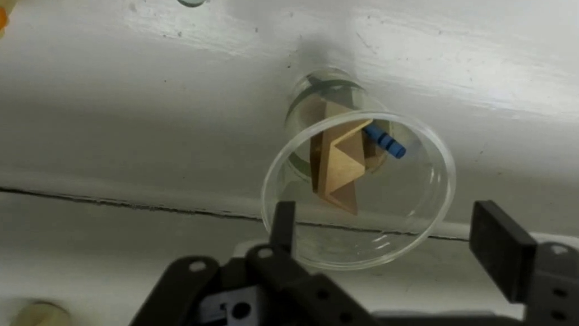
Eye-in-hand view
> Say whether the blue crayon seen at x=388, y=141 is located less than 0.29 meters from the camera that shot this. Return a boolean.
True
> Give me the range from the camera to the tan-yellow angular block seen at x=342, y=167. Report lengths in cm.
I'd say 22.2 centimeters.
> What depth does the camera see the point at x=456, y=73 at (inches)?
Approximately 11.2 inches.
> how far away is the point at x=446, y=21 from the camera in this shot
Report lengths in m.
Estimated at 0.263 meters.
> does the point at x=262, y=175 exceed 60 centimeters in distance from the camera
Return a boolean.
False
